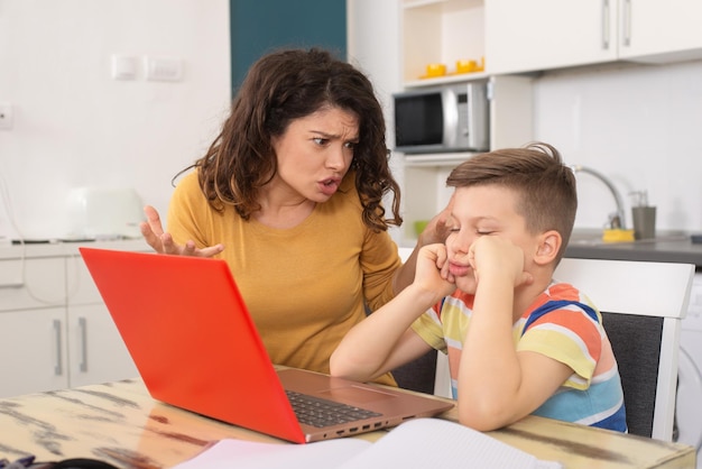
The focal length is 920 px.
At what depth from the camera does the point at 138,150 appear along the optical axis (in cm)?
374

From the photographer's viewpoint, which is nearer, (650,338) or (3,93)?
(650,338)

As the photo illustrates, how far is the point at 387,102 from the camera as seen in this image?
4293 millimetres

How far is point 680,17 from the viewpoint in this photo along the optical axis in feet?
9.89

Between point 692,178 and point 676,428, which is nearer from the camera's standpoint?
point 676,428

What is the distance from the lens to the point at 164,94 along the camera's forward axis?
3.80m

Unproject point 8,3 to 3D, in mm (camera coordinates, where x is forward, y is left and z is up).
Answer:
(3387, 1255, 844)

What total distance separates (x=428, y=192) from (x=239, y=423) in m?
3.20

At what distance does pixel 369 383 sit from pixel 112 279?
462mm

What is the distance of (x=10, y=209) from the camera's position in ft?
11.3

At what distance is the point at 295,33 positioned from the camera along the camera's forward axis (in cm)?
429

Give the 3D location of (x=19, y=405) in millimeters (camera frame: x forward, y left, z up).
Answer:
(1295, 464, -240)

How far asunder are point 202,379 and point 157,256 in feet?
0.66

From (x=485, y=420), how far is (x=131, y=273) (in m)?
0.46

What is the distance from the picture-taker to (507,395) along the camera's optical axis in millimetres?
1119

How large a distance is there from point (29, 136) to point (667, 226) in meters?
2.39

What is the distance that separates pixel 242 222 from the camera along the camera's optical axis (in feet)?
5.71

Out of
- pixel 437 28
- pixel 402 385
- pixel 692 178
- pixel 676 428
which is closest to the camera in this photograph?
pixel 402 385

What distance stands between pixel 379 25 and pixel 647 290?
10.8 feet

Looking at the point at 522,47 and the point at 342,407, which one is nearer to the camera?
the point at 342,407

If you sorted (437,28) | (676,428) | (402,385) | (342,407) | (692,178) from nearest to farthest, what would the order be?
(342,407), (402,385), (676,428), (692,178), (437,28)

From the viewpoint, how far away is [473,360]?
1173 millimetres

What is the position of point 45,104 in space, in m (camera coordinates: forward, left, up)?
(3.50, 1.16, 0.49)
